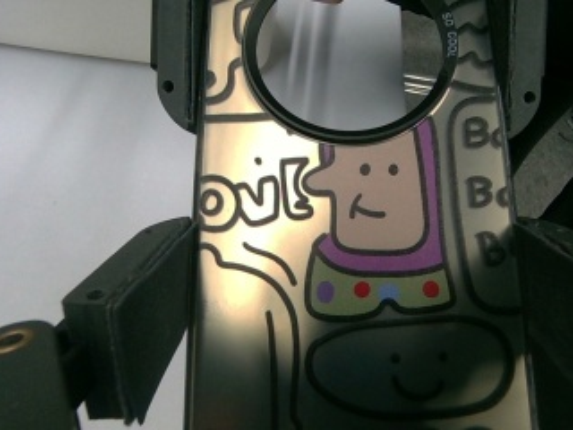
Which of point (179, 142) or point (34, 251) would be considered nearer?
point (34, 251)

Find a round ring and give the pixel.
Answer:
(346, 67)

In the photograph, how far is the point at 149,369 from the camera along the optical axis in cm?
6.8

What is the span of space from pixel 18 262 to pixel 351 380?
0.19 meters

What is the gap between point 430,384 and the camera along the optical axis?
0.245 ft

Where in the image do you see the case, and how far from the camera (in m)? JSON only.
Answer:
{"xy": [350, 269], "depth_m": 0.083}

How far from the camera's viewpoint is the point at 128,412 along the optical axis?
61 millimetres

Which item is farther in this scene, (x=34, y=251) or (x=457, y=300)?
(x=34, y=251)

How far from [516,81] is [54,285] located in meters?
0.20

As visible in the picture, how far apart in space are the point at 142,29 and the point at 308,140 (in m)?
0.20

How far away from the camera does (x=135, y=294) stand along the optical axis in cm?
6.4

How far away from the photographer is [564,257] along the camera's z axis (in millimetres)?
66

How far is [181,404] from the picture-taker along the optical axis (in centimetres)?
16.8

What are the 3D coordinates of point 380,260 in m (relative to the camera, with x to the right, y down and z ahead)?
(0.020, 0.010, 0.082)

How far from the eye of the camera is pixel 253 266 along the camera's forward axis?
3.34 inches

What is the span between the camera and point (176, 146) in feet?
0.78

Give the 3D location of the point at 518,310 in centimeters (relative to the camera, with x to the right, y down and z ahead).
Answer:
(4.8, 2.0, 7.8)

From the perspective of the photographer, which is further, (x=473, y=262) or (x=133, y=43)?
(x=133, y=43)

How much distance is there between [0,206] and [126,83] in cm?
10.7
